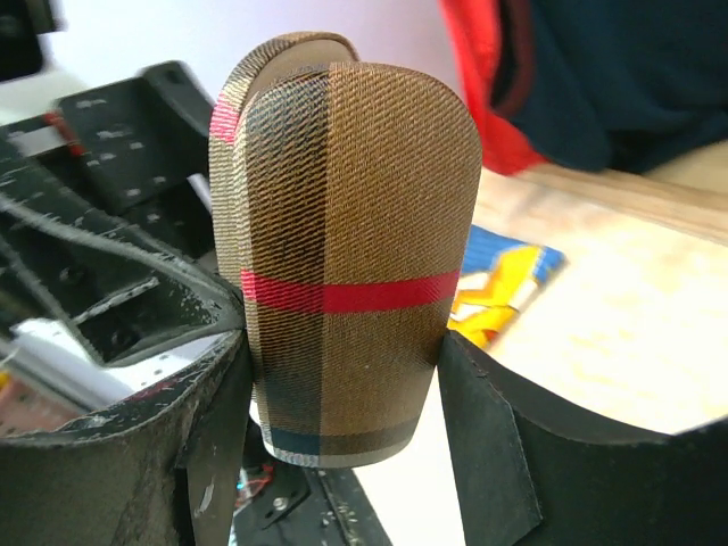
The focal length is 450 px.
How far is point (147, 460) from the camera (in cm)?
6.8
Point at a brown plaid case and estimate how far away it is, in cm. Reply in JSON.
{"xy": [345, 159], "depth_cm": 9.7}
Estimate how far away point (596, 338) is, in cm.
44.9
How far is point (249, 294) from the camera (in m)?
0.119
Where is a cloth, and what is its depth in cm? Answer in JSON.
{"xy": [506, 270], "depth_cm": 54.9}
